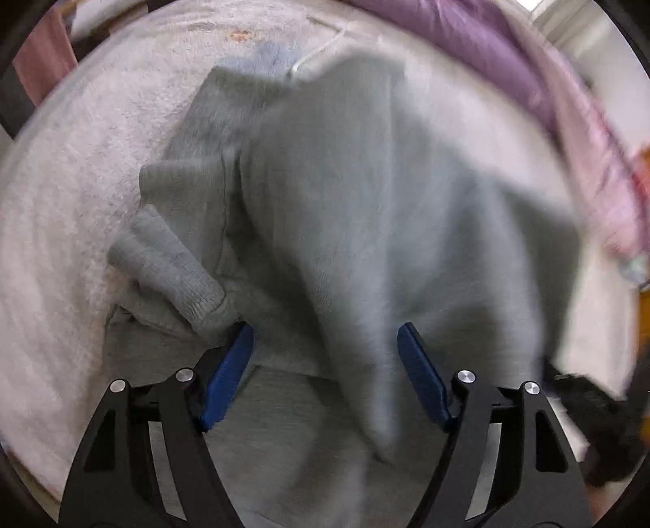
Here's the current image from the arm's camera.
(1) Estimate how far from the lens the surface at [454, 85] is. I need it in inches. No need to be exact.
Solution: 11 in
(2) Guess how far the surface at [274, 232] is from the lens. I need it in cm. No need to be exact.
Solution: 12 cm
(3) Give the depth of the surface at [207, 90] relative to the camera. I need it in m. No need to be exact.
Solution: 0.15 m
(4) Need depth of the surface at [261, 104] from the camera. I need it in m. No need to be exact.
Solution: 0.15 m
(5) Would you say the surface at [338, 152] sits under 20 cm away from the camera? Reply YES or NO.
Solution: YES
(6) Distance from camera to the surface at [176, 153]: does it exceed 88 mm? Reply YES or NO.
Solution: YES
